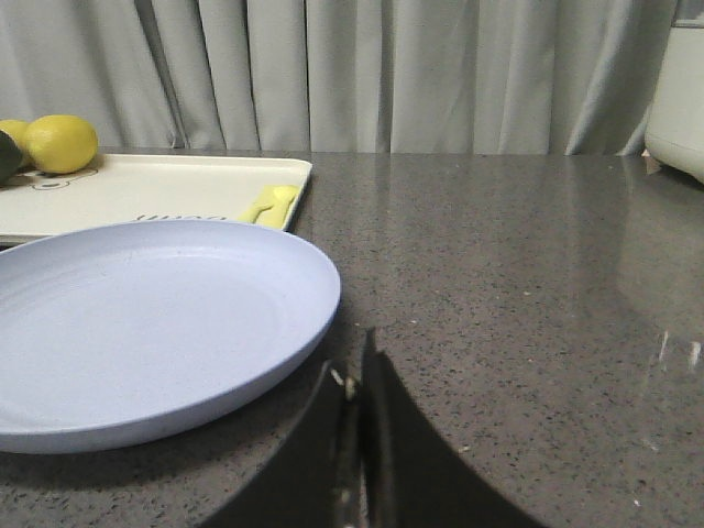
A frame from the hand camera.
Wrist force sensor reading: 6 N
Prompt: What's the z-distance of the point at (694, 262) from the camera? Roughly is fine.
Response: I'd say 415mm.

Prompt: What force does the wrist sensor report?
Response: 6 N

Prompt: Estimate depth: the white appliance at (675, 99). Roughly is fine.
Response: Estimated at 594mm.

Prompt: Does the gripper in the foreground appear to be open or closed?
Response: The gripper appears to be closed.

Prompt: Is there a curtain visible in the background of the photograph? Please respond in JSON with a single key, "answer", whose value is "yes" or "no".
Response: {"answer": "yes"}

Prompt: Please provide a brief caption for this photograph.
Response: Pale plate on a speckled countertop

